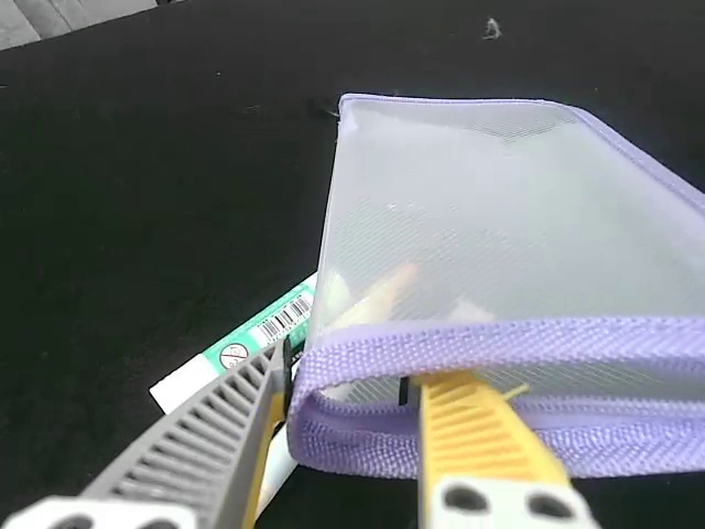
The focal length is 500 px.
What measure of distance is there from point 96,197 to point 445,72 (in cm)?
23.7

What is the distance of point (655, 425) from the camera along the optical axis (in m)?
0.129

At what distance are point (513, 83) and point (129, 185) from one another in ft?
0.825

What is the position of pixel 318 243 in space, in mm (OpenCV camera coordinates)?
(-17, -11, 250)

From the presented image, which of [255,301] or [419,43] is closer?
[255,301]

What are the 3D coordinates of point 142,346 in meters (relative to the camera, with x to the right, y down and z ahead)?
(-0.092, 0.036, 0.219)

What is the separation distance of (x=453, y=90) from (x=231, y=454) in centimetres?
29.3

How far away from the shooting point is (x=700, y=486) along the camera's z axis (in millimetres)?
170

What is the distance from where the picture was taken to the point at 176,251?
0.252 metres

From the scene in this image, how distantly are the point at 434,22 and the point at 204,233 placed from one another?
10.14 inches

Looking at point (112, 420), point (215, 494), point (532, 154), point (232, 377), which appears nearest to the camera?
point (215, 494)

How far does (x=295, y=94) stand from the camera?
33.9 cm

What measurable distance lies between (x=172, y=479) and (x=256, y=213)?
0.194 metres

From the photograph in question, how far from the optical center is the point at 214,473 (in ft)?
0.287

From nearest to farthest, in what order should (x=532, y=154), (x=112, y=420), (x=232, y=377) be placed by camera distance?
(x=232, y=377) → (x=112, y=420) → (x=532, y=154)

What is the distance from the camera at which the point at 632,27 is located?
37.2cm

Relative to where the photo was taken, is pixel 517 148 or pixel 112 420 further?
pixel 517 148

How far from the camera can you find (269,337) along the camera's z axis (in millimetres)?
207

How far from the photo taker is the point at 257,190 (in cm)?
27.8

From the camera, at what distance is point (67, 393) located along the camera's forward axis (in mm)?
207

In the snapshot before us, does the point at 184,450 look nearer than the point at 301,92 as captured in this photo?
Yes

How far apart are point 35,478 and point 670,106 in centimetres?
38.7

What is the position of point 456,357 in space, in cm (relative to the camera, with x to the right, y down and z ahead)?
(2.4, 2.1, 11.5)
